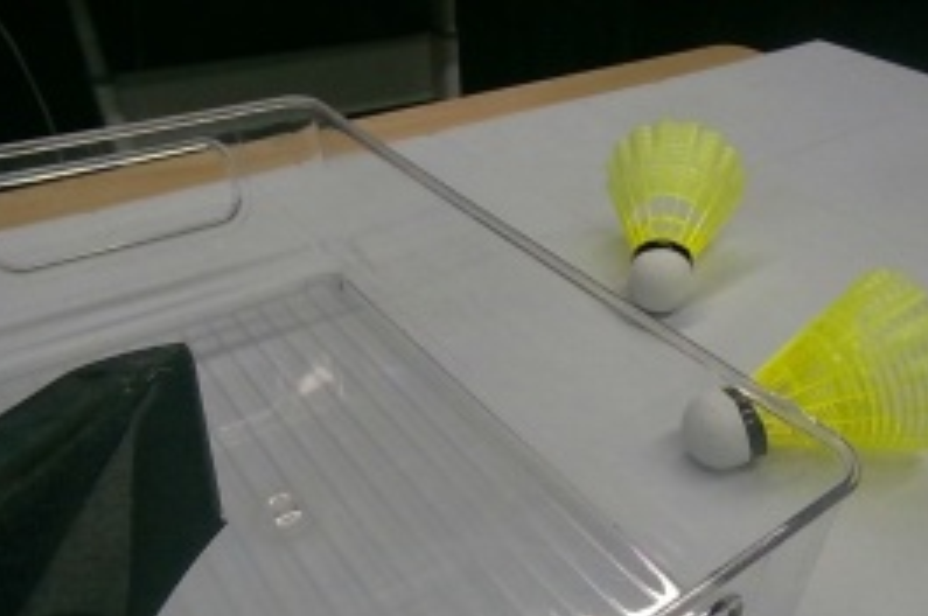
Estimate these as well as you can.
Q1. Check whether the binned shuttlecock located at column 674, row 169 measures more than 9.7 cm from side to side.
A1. No.

